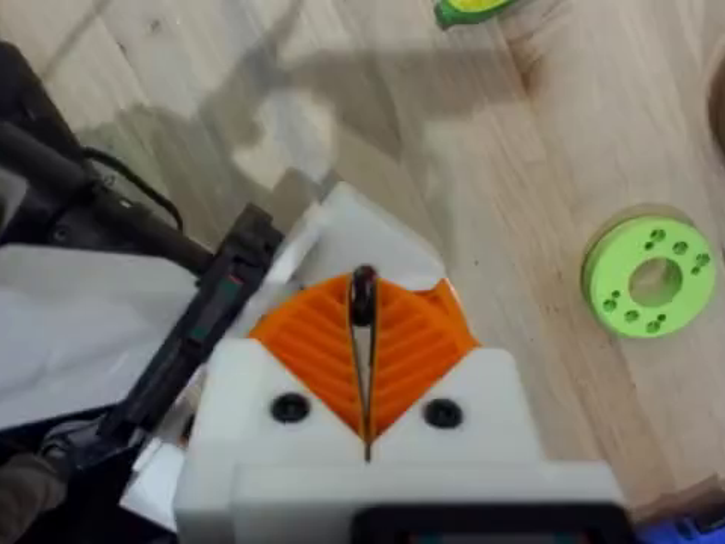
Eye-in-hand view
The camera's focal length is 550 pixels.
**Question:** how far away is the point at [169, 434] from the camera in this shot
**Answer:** ~24.0 cm.

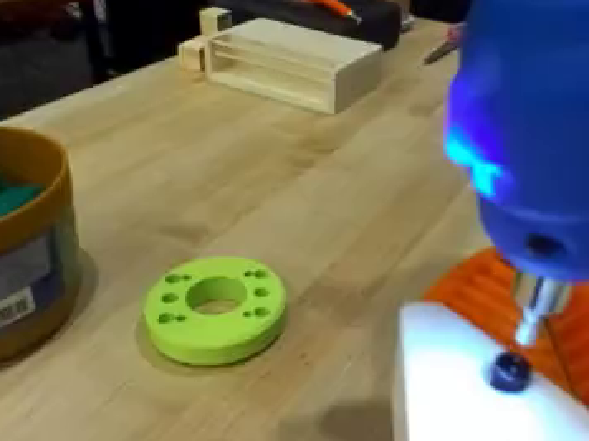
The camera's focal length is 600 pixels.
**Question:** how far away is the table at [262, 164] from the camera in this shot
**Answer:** ~58.1 cm.

